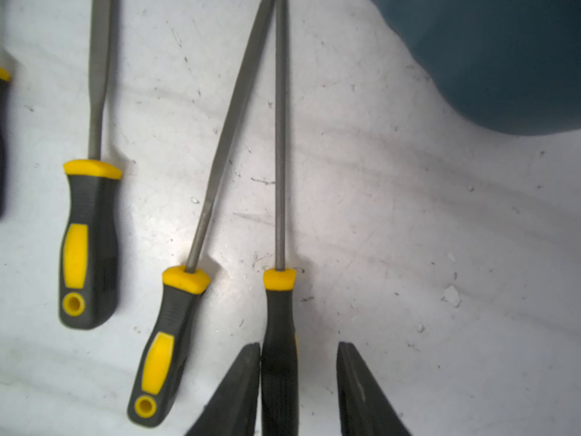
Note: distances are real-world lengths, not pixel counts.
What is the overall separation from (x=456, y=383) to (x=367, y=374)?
0.059 meters

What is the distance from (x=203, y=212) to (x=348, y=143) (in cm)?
6.5

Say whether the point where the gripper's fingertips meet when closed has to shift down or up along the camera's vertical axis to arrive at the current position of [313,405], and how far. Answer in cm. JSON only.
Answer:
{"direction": "down", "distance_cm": 2.6}

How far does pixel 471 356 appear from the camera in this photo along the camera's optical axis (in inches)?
4.01

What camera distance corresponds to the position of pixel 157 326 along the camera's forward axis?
95mm

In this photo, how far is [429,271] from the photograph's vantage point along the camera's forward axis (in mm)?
100

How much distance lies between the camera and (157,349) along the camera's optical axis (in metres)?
0.094

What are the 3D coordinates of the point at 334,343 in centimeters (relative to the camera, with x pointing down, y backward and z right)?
(5.0, -10.4, 1.9)

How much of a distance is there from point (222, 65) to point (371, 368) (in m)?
0.134

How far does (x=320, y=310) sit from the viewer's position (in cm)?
10.4

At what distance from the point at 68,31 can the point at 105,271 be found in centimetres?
9.1

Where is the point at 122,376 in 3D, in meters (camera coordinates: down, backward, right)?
(0.065, -0.110, -0.073)

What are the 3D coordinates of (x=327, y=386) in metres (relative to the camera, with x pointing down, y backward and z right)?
(0.068, -0.106, 0.016)

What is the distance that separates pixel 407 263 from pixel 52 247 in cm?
15.1

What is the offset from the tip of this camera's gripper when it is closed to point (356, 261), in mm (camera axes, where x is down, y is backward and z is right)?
(-34, -7, 23)

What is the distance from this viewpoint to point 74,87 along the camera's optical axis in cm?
10.3

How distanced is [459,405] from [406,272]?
0.060 m

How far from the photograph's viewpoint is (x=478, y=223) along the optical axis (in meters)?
0.098

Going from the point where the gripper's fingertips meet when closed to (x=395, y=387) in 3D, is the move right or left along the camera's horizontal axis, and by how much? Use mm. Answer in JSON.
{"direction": "right", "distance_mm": 41}

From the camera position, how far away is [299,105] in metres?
0.099

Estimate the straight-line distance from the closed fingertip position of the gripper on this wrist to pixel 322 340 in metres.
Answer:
0.013

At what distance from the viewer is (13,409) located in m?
0.113
